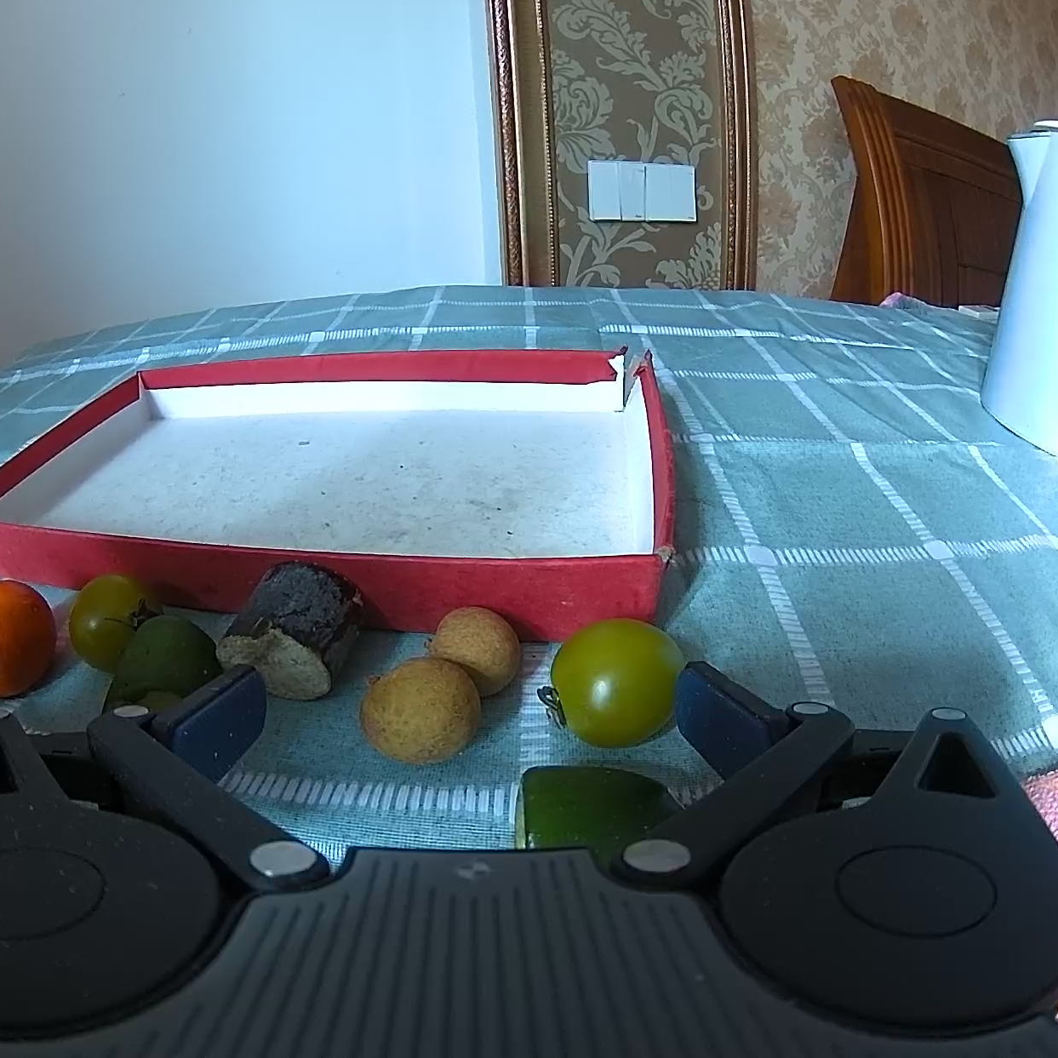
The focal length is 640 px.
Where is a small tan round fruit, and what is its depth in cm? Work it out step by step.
Position in the image: (418, 714)
Edge pixels: (367, 739), (474, 686)
Span in pixels = sqrt((474 - 367)^2 + (739 - 686)^2) = 119 px
Actual span: about 3.0 cm
Depth = focal length * actual span / span in pixels = 640 * 3.0 / 119 = 16.1 cm
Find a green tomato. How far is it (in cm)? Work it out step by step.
Position in the image: (612, 675)
Edge pixels: (598, 745), (629, 619)
Span in pixels = sqrt((629 - 598)^2 + (745 - 619)^2) = 130 px
Actual span: about 3.3 cm
Depth = focal length * actual span / span in pixels = 640 * 3.3 / 130 = 16.2 cm
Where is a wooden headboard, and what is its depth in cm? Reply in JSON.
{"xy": [938, 191], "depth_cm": 81.4}
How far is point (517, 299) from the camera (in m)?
0.586
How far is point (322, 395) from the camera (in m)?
0.359
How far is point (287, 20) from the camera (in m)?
0.662
